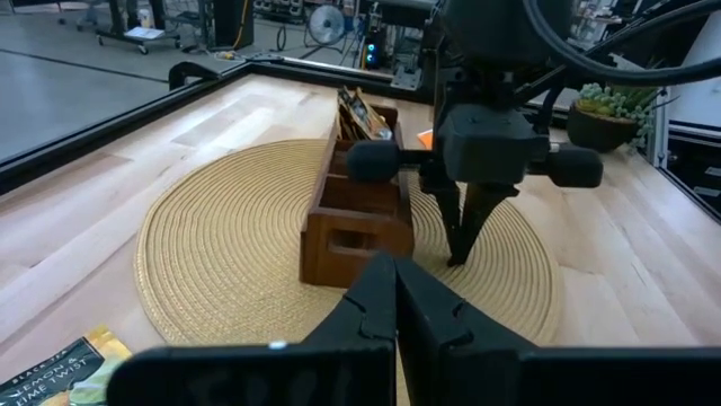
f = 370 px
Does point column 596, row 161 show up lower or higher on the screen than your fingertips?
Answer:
Higher
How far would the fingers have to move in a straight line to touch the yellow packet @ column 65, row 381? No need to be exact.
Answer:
Roughly 20 centimetres
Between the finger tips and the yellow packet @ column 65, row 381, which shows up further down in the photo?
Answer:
The yellow packet @ column 65, row 381
